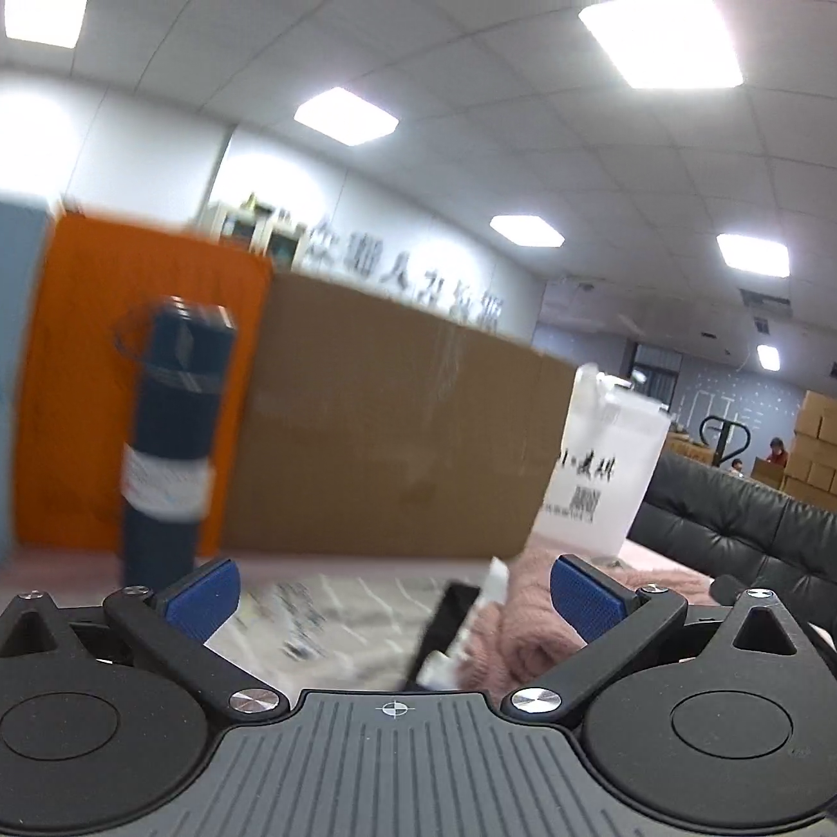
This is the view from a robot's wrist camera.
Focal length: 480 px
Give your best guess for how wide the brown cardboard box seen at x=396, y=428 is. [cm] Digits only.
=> 27.1
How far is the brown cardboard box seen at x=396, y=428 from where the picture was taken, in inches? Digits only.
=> 19.7
